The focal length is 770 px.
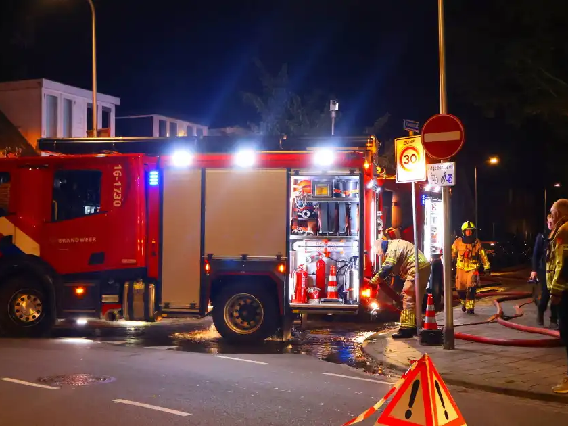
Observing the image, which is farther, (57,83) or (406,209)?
(57,83)

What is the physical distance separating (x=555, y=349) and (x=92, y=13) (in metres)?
13.5

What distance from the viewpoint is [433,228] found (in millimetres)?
16003

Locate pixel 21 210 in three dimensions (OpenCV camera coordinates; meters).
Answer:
(-4.02, -0.04, 11.64)

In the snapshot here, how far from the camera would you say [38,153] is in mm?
18570

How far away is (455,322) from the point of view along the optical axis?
13.6 meters

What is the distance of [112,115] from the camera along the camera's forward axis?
23.8m

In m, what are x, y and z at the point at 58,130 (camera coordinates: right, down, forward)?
(-6.32, -2.31, 21.32)

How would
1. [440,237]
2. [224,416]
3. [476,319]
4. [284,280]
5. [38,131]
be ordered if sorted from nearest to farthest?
[224,416]
[284,280]
[476,319]
[440,237]
[38,131]

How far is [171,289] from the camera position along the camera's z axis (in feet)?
36.9

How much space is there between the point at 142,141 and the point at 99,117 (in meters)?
12.6

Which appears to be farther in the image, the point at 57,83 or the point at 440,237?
the point at 57,83

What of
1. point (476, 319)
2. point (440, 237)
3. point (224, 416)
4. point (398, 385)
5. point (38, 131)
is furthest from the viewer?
point (38, 131)

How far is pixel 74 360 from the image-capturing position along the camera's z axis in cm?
945

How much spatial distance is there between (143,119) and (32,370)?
60.6ft

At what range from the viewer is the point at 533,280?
12830 millimetres

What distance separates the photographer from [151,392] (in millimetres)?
7638

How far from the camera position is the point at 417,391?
17.0 ft

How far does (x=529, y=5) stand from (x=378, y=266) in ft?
54.4

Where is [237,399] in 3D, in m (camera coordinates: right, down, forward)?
(-0.45, 1.79, 7.40)

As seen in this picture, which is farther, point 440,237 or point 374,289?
point 440,237

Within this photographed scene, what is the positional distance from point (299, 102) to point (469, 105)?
34.0ft

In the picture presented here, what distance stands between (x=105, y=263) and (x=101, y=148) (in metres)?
1.97
